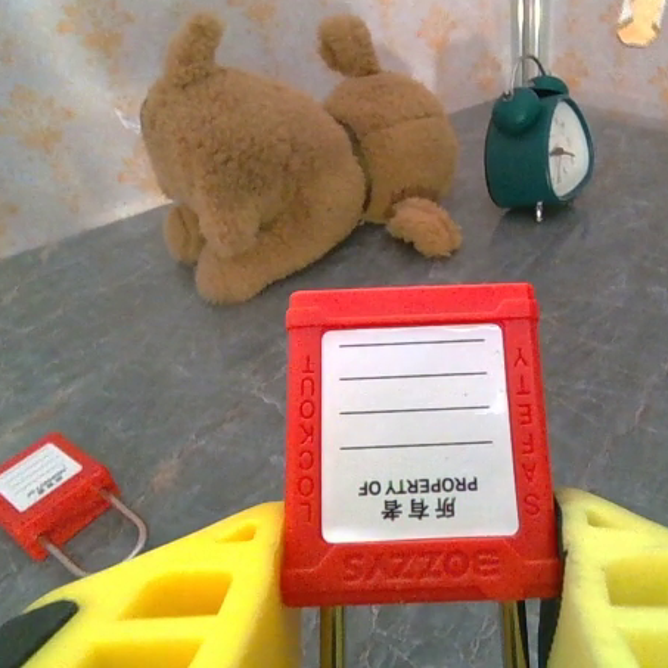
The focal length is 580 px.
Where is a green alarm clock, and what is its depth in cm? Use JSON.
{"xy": [537, 148], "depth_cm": 41.6}
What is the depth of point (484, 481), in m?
0.082
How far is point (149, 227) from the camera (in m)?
0.512
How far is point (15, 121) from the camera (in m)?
0.459
